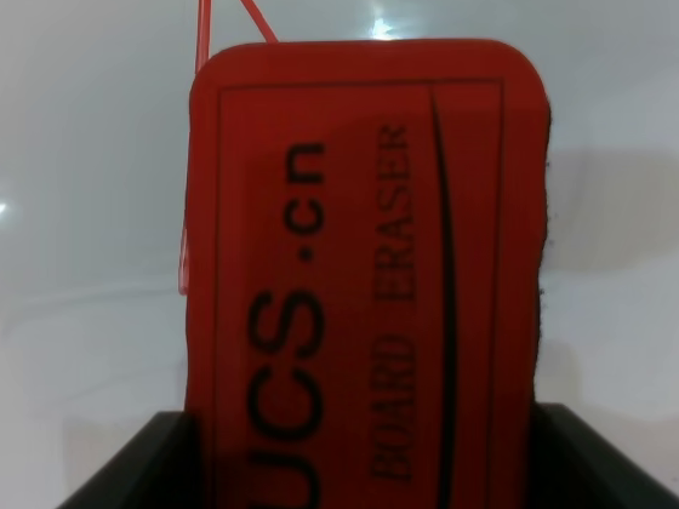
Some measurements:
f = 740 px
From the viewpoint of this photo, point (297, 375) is ten centimetres away.
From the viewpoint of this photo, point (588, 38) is eighteen centimetres away.
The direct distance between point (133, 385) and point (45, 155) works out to six centimetres.
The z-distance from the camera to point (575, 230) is nineteen centimetres.
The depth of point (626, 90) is eighteen centimetres.
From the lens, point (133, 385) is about twenty centimetres away.
